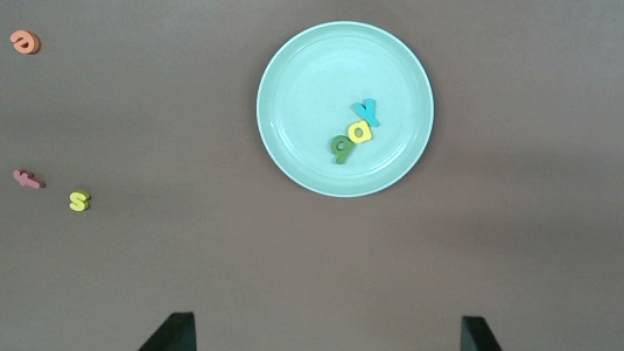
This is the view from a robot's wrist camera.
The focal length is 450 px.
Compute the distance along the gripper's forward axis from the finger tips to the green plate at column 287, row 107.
37.3cm

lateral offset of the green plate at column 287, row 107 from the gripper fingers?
Left by 7.2cm

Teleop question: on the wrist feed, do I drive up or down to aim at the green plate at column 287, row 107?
Up

